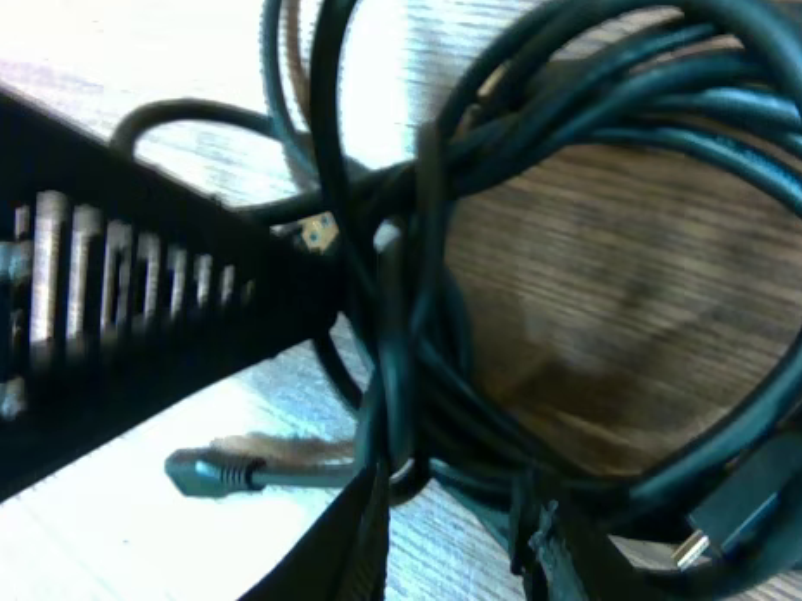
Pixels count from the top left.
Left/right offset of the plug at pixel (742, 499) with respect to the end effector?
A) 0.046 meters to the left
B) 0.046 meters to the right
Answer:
B
